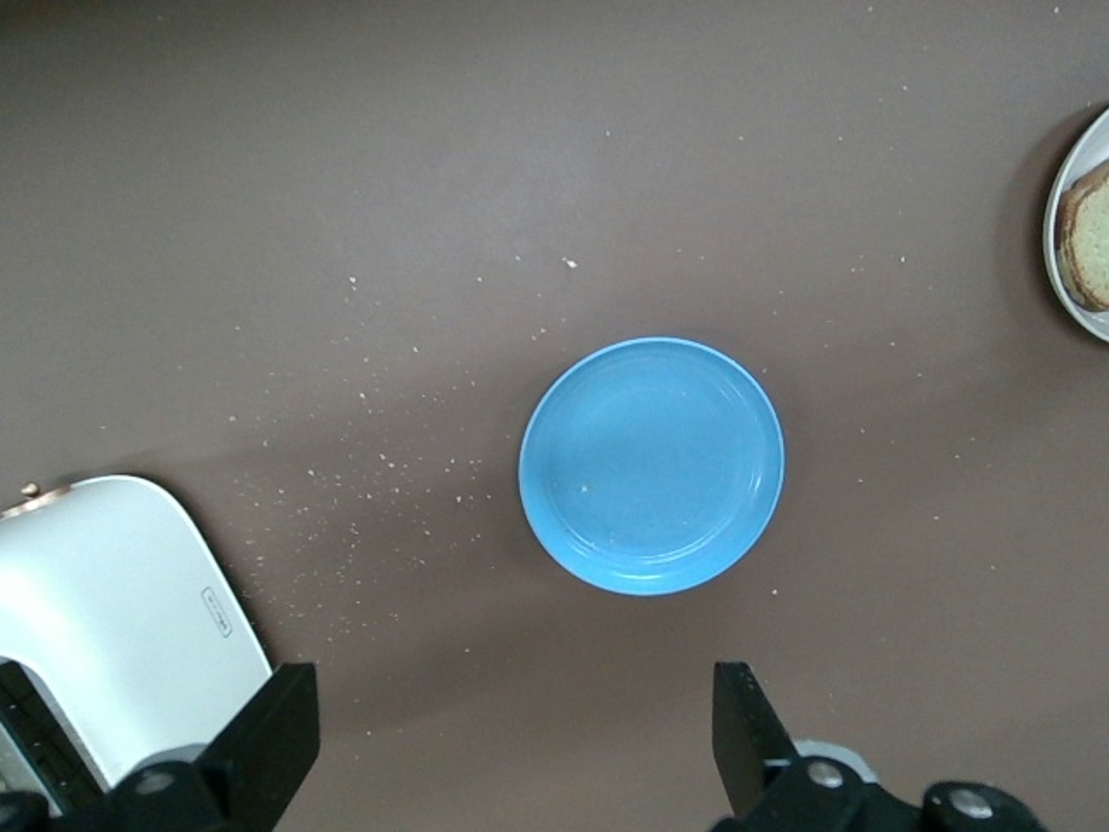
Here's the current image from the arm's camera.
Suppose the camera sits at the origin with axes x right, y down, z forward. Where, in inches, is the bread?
(15.2, -6.3, 19.3)

